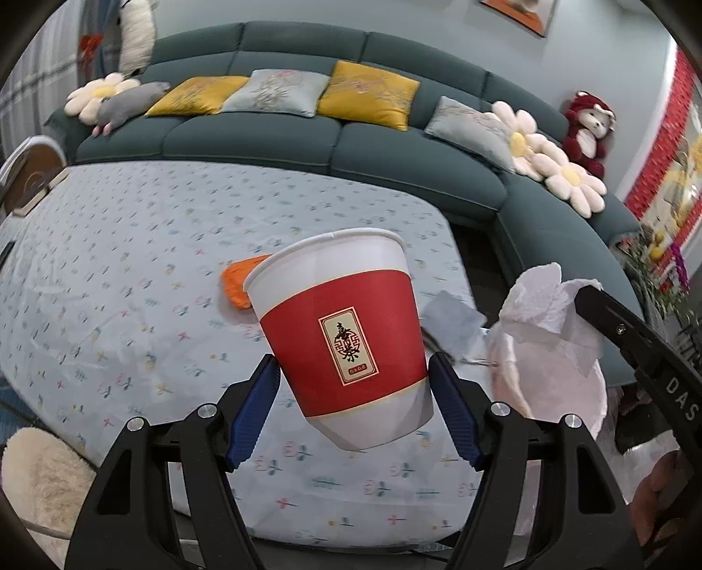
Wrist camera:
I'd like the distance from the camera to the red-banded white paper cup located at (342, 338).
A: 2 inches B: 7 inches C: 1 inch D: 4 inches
D
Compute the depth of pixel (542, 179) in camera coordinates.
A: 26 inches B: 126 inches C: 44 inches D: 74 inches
C
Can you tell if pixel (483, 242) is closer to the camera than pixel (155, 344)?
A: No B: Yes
A
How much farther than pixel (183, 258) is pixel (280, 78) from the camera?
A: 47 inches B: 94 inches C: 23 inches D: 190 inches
C
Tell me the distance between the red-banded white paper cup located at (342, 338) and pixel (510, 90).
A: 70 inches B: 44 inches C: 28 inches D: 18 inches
A
